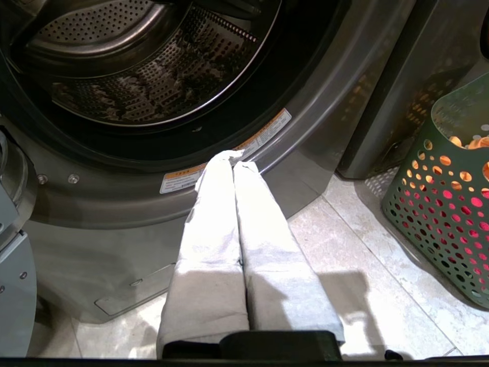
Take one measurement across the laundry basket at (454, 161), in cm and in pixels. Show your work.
Physical size ≈ 39.3 cm
Opposite edges: (454, 90), (454, 284)
Size in pixels = 284 − 90 = 194 px
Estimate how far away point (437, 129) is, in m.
0.574
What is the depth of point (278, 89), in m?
0.525
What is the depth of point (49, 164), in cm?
37.6
